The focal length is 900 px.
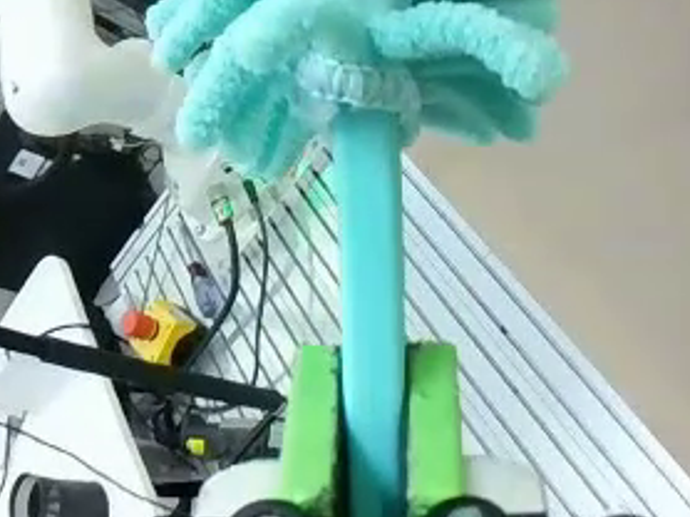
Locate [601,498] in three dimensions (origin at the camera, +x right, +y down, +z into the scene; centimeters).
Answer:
(21.9, 21.0, 73.5)

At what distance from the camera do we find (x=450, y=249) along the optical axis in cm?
81.9

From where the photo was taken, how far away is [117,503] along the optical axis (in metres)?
1.048

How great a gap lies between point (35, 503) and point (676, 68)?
85.7 centimetres

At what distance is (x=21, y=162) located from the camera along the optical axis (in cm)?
234.5

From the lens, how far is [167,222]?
1.296 m

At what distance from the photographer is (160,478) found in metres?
1.068

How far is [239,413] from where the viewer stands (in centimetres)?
110.1

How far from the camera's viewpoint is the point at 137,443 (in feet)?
3.745

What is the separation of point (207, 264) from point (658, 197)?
27.47 inches

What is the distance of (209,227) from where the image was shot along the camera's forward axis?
1.193 meters

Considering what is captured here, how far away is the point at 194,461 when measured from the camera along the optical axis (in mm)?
1097

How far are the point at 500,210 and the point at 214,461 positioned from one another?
0.520m

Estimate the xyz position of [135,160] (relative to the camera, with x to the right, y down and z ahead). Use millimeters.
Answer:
(-632, -288, 2629)

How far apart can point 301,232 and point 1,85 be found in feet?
1.324

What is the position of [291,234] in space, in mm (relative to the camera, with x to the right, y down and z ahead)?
(-67, -29, 1115)

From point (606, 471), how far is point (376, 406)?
642 millimetres
